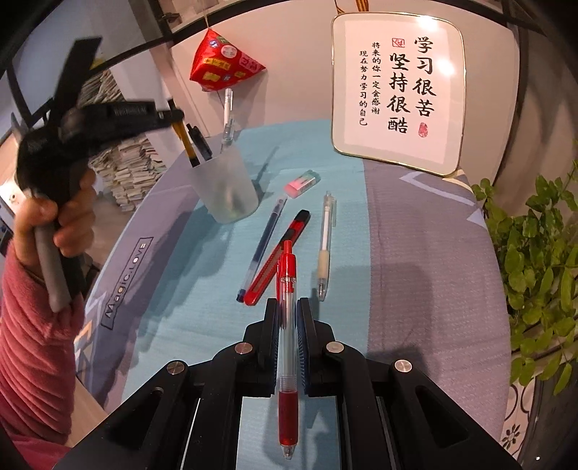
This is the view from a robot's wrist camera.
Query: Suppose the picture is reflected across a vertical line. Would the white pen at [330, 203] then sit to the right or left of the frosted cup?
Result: left
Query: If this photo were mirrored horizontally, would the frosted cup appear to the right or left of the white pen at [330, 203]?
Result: right
